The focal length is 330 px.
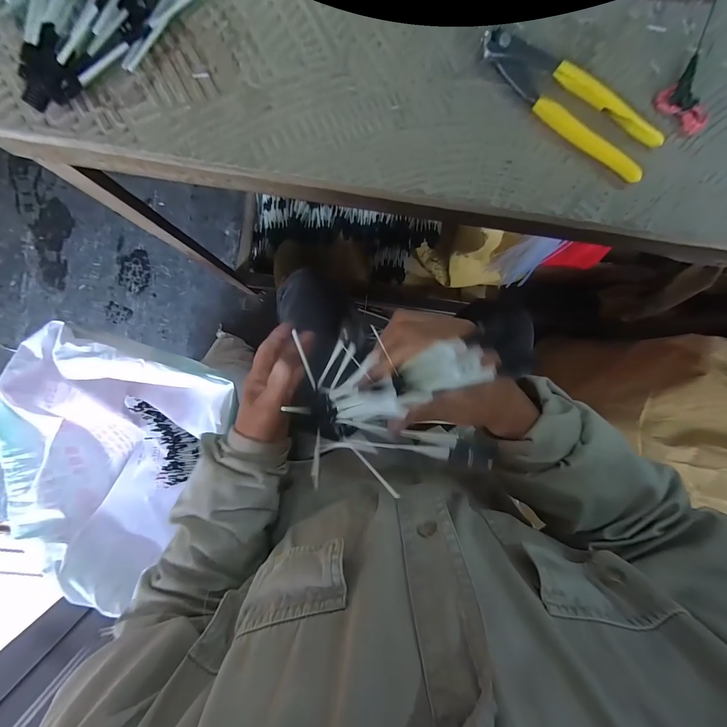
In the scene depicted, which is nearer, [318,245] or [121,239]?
[318,245]

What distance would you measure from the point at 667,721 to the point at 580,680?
0.097ft

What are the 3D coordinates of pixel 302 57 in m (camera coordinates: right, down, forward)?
(-0.048, -0.241, 0.258)

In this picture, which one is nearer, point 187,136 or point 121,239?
point 187,136

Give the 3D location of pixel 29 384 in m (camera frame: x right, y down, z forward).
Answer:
(-0.500, 0.032, 0.490)

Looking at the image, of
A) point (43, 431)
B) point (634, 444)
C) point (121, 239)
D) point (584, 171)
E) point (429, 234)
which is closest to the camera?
point (584, 171)

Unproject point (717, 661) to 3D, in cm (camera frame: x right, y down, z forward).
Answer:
(16.1, 13.5, 14.9)

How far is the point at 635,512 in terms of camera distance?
24.8cm

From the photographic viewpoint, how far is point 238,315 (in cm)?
105.3

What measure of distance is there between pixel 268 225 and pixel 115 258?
0.539m

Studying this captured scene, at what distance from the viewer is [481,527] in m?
0.230

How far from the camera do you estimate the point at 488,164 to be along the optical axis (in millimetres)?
269

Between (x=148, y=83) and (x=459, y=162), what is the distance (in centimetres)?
24.7

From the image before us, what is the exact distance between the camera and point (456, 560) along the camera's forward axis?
0.183 meters

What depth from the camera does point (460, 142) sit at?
26.8 cm

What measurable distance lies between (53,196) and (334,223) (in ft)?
2.999

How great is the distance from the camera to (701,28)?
28.0cm

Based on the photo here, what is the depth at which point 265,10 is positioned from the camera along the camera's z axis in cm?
25.4

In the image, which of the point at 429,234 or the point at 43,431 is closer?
the point at 43,431

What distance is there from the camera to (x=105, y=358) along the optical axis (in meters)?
0.470

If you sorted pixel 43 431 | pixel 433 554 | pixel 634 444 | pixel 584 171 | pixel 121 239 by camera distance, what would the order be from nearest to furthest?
1. pixel 433 554
2. pixel 584 171
3. pixel 43 431
4. pixel 634 444
5. pixel 121 239

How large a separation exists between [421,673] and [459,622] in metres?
0.027

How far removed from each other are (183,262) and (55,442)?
28.88 inches
